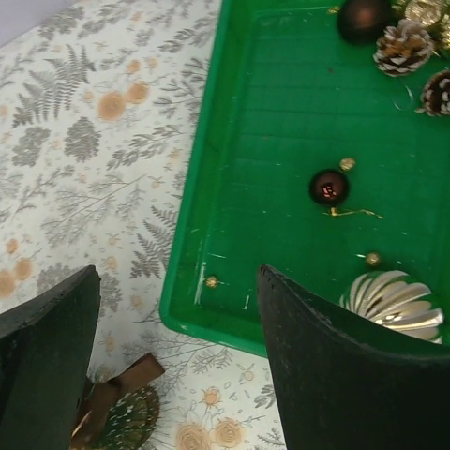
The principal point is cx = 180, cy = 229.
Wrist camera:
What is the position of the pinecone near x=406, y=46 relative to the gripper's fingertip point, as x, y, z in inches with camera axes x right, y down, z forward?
(7.9, -7.1, 6.6)

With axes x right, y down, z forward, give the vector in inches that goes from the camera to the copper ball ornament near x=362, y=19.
(6.7, -7.7, 13.2)

